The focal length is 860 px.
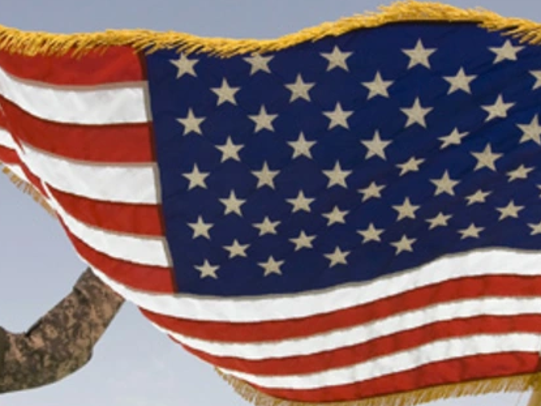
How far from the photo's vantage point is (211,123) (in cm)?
313

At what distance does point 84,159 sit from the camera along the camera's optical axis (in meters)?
3.27

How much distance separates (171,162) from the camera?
3.22 metres

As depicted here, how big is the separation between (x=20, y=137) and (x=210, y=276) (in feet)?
2.97

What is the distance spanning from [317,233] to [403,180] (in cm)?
39

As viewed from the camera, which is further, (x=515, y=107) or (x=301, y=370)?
(x=301, y=370)

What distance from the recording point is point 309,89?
303cm

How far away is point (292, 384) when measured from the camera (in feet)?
11.6

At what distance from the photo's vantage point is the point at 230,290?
11.1 feet

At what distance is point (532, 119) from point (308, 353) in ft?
4.14

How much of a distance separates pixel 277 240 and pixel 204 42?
0.79m

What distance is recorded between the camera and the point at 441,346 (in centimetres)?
342

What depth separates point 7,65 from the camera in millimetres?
3159

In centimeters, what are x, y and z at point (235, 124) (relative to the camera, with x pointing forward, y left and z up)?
(311, 13, 28)

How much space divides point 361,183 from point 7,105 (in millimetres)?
1374

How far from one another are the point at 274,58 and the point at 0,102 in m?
1.09

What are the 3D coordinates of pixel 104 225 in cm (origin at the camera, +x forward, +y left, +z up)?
(328, 64, -9)

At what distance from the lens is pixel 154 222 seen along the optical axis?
10.8 ft

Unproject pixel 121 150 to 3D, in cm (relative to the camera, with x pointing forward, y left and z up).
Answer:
(323, 56, 20)

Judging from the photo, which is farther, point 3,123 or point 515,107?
point 3,123
